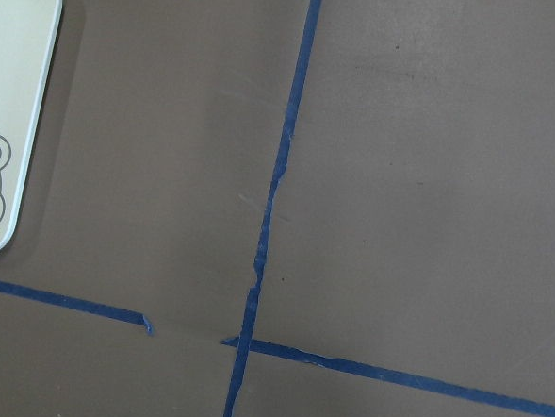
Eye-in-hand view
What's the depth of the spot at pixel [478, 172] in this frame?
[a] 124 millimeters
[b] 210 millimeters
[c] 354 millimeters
[c] 354 millimeters
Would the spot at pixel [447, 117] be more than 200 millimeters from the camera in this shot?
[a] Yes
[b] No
[a] Yes
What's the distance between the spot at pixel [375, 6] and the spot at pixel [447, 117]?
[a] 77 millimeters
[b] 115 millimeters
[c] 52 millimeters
[b] 115 millimeters
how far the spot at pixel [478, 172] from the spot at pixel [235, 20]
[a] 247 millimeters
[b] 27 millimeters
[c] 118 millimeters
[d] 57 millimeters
[a] 247 millimeters
